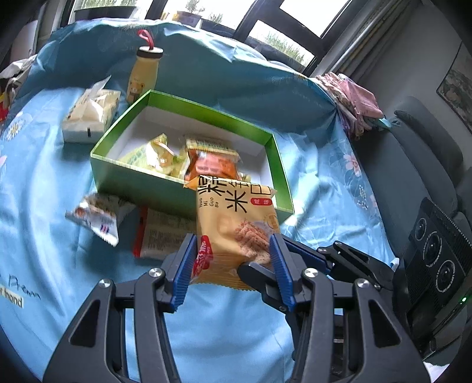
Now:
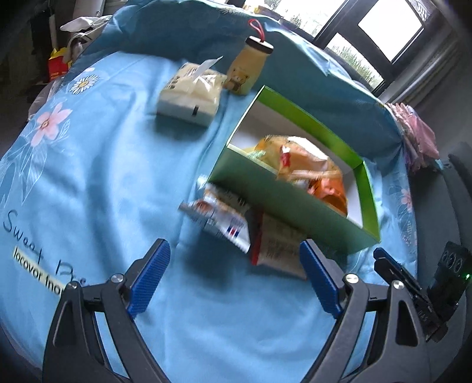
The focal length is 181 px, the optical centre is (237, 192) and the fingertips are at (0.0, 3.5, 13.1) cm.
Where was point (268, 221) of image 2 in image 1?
[151, 216]
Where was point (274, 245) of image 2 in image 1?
[156, 237]
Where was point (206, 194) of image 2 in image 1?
[83, 201]
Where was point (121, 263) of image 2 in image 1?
[40, 268]
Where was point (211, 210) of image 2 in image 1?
[85, 214]
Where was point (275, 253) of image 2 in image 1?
[157, 244]
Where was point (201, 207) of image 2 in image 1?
[78, 213]
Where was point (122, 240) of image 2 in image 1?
[39, 249]
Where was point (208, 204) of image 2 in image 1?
[83, 209]
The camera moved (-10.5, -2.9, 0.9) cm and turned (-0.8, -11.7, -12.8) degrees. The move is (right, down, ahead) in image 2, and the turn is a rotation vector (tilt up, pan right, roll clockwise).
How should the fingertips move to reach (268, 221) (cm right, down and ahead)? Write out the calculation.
Match in image 1: (151, 216)
Lens distortion: too large to triangulate
Estimated depth ~ 22.1 cm
Right of the camera = (x - centre x) * depth / focal length = (268 - 237) * 22.1 / 181 = 3.8 cm
Down from the camera = (y - centre y) * depth / focal length = (221 - 192) * 22.1 / 181 = 3.5 cm
From the fingertips = (right, down, depth) - fingertips = (3.8, 3.5, 22.1) - (0.0, 3.5, 13.1) = (3.8, 0.0, 9.0) cm
Is that point where the fingertips would close? no
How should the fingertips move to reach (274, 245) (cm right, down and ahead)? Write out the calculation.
Match in image 1: (156, 237)
Lens distortion: too large to triangulate
Estimated depth ~ 20.1 cm
Right of the camera ~ 4.3 cm
Down from the camera ~ 6.2 cm
From the fingertips = (right, down, depth) - fingertips = (4.3, 6.2, 20.1) - (0.0, 3.5, 13.1) = (4.3, 2.7, 7.0) cm
Is that point where the fingertips would close? no
